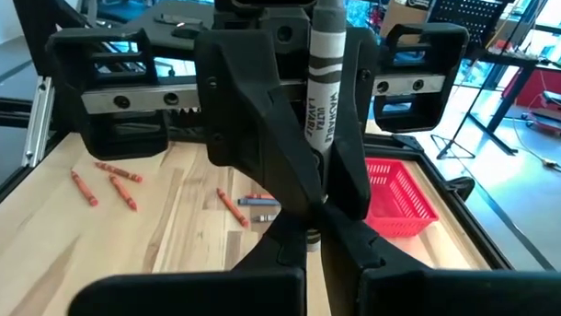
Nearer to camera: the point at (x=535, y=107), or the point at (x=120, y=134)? point at (x=120, y=134)
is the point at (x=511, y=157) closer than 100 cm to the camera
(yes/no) no
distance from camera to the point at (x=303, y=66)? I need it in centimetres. 14.3
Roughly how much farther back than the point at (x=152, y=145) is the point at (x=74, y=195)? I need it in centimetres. 30.1
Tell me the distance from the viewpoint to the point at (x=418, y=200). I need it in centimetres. 48.8
